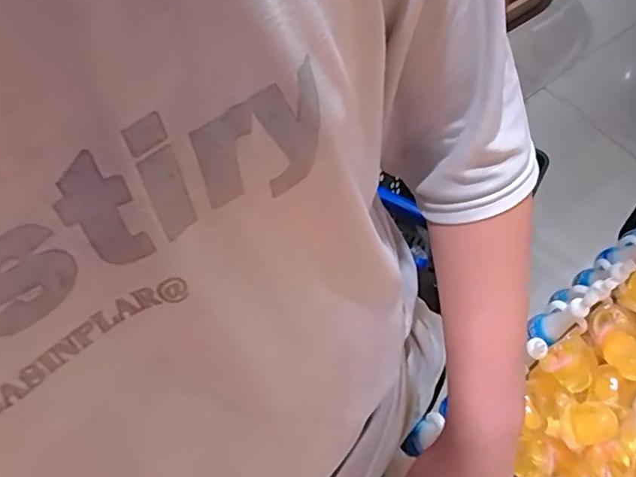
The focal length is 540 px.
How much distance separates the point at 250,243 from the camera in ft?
0.769

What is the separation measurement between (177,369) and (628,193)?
6.149 ft

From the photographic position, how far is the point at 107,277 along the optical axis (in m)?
0.214

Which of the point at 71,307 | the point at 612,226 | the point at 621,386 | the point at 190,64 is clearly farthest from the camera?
the point at 612,226

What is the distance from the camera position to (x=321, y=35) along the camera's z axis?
0.213 metres

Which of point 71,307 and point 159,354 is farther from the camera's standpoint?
point 159,354

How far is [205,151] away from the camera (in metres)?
0.200

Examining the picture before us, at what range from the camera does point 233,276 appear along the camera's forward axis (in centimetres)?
23.7

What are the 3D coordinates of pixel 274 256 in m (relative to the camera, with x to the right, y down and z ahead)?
(-0.017, 0.007, 0.247)

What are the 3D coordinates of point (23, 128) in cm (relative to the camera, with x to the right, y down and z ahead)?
(-8.2, -3.2, 17.2)

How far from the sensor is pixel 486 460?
1.294 ft

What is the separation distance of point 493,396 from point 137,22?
13.38 inches

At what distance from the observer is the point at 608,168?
1.817 metres

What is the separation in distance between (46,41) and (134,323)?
109 millimetres

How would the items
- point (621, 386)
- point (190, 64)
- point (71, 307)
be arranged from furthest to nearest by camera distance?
point (621, 386) → point (71, 307) → point (190, 64)

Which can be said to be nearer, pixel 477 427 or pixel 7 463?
pixel 7 463

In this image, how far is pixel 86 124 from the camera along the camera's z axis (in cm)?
17.9

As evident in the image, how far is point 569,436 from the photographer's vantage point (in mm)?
480

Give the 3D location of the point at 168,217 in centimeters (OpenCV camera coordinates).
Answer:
(-5.1, -0.8, 20.5)

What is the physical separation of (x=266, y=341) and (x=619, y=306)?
0.454 meters

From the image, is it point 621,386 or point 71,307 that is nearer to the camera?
point 71,307

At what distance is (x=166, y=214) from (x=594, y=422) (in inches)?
17.17

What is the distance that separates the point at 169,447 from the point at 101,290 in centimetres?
9.1
